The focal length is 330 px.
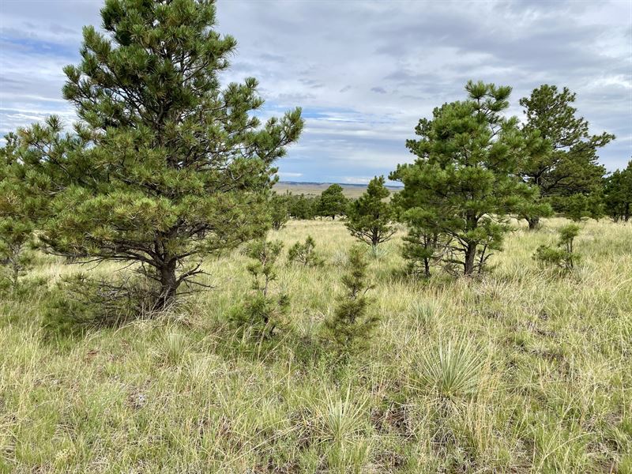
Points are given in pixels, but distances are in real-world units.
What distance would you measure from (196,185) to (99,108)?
4.96ft

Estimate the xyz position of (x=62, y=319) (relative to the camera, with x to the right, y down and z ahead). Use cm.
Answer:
(-333, 108, 439)

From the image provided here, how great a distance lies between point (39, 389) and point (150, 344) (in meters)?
1.10

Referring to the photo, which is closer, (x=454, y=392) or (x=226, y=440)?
(x=226, y=440)

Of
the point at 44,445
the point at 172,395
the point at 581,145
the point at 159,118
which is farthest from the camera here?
the point at 581,145

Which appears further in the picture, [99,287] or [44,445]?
[99,287]

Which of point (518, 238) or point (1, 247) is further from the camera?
point (518, 238)

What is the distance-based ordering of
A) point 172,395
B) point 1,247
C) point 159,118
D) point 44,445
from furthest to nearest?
point 1,247 → point 159,118 → point 172,395 → point 44,445

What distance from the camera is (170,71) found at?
4.28 m

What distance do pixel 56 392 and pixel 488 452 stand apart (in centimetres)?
358

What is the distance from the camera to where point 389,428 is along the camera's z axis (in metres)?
2.66

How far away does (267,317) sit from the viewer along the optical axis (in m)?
4.00

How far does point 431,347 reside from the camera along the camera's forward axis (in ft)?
11.8

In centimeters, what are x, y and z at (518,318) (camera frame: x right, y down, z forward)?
(273, 110, 450)

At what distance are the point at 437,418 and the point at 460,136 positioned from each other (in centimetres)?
489

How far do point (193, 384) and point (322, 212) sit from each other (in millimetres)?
39600

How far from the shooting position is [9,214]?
388cm

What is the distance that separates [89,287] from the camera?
4.62 meters

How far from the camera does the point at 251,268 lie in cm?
390

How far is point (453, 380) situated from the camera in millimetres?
3023

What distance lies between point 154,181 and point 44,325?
108 inches

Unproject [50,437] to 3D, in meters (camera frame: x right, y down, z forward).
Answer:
(-1.95, 1.47, 2.46)

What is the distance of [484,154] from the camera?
19.7 ft
